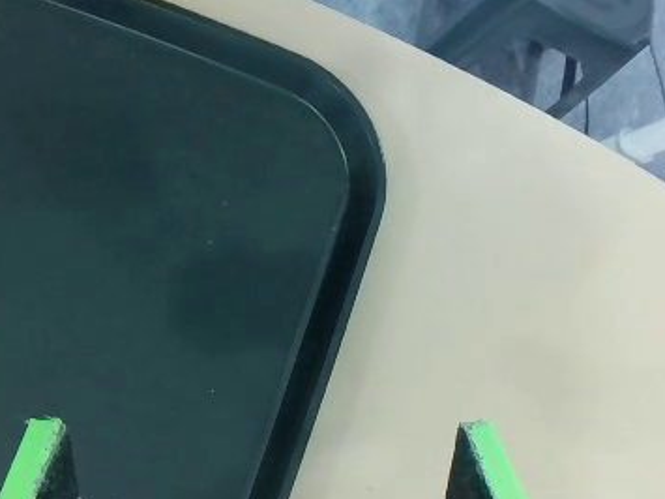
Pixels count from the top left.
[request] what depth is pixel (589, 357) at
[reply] approx. 34.3 cm
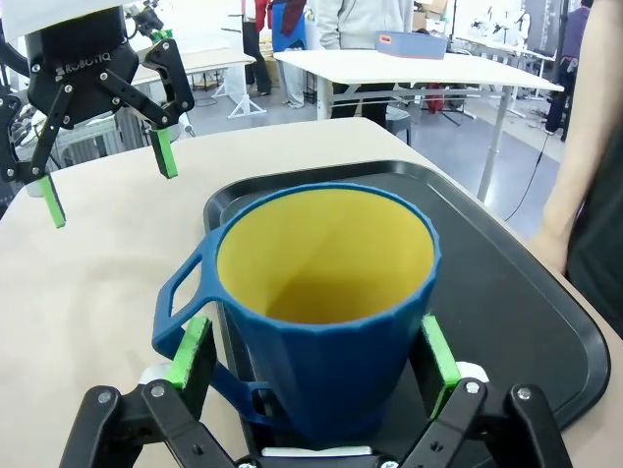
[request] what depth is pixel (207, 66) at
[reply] approx. 119.5 cm
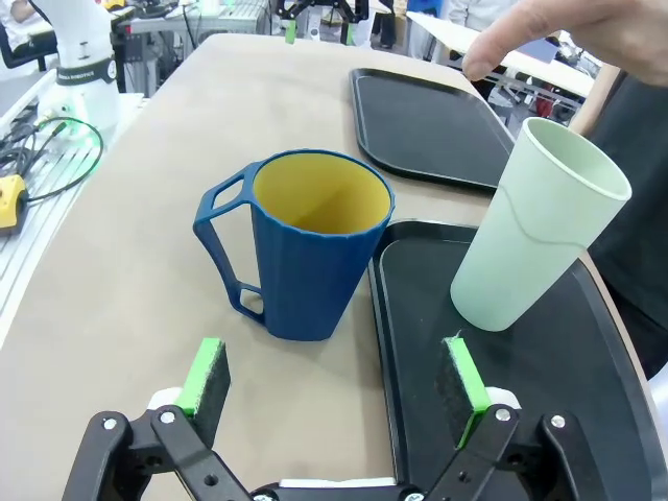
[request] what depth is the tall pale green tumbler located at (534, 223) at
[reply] approx. 21.3 cm
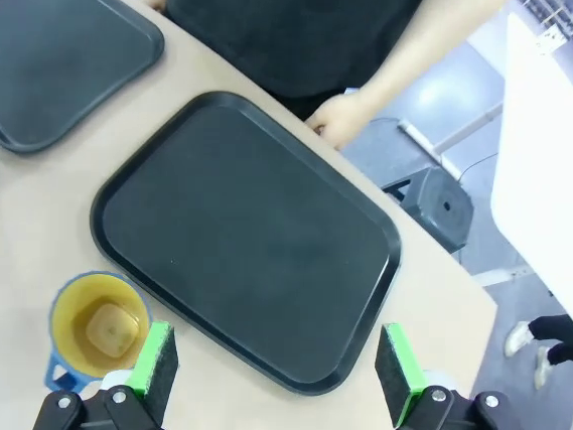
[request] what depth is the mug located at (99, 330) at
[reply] approx. 31.6 cm
